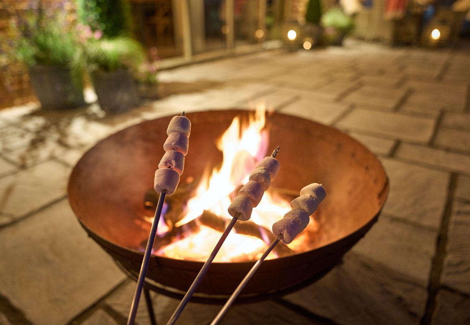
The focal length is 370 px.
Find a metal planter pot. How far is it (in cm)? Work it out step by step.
Position in the image: (55, 87)
Opposite edges: (29, 68), (81, 105)
Span in pixels = sqrt((81 - 29)^2 + (105 - 68)^2) = 64 px
True span: about 42.7 cm
Depth = focal length * true span / span in pixels = 370 * 42.7 / 64 = 246.9 cm
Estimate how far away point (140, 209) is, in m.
1.105
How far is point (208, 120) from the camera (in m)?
1.217
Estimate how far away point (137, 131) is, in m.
1.115
